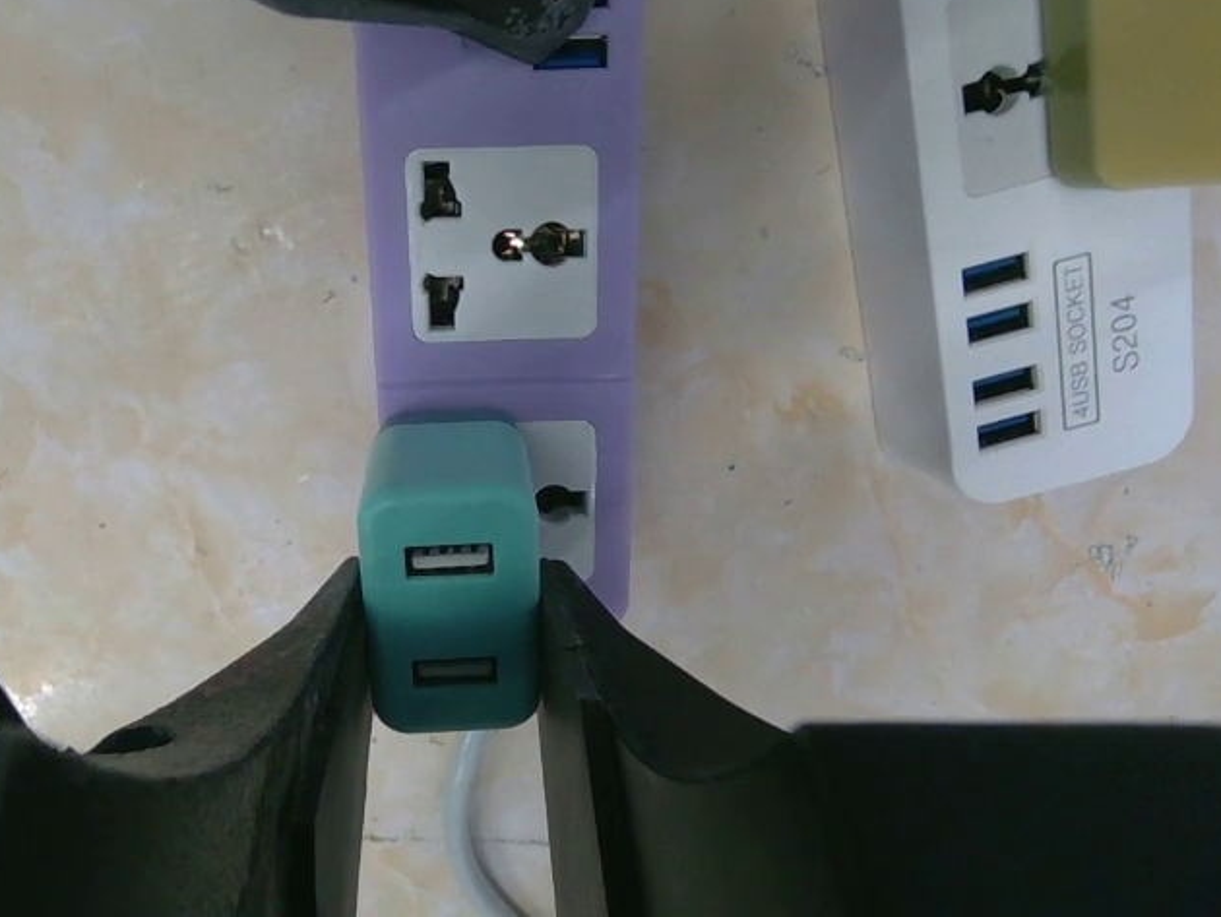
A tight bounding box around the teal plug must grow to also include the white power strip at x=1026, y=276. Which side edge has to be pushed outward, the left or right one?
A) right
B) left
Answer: A)
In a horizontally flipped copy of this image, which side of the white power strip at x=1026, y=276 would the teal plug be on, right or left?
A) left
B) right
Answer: B)
